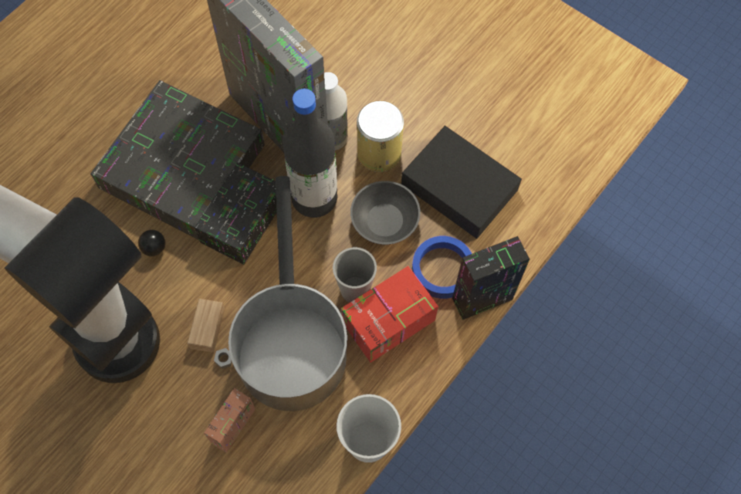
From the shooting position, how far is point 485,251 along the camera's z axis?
1.34 m

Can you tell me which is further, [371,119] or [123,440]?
[371,119]

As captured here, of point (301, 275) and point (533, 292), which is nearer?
point (301, 275)

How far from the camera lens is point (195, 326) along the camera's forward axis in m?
1.44

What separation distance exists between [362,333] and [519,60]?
23.40 inches

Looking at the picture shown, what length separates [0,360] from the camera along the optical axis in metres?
1.45

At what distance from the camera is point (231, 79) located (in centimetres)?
156.9

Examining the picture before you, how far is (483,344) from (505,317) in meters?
0.09

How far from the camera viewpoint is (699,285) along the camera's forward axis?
7.910ft

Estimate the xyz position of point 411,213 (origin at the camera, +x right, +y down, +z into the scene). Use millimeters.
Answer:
(67, -54, 1534)

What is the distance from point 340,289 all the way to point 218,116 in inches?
14.34

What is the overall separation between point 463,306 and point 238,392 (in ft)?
1.18

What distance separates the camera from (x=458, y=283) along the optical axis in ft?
4.66

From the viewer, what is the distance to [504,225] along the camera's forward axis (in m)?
1.54

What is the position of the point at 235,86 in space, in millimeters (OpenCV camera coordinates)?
(-224, -266, 1574)

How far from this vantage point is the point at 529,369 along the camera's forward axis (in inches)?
91.39
